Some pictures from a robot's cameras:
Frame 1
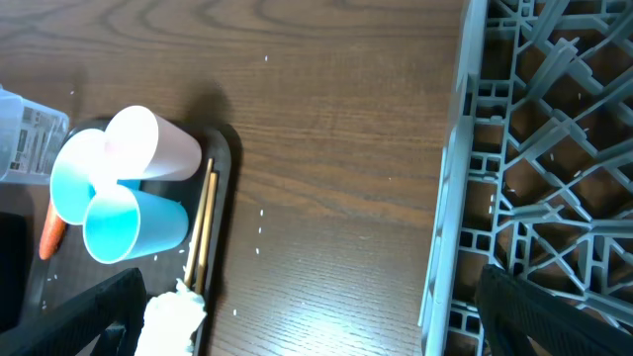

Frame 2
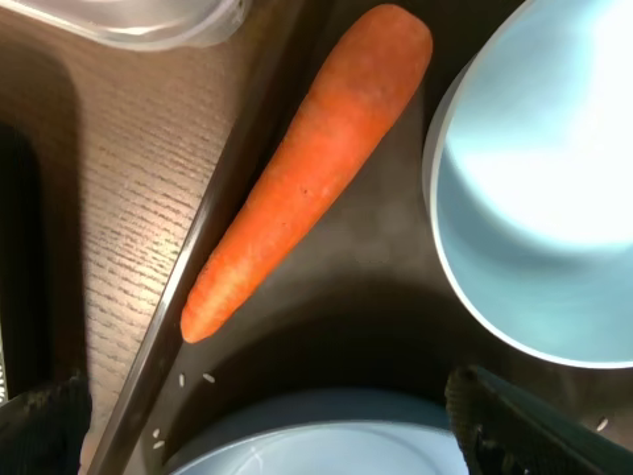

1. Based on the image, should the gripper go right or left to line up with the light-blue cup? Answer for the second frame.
Right.
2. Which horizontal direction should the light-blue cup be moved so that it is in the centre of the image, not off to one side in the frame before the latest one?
Right.
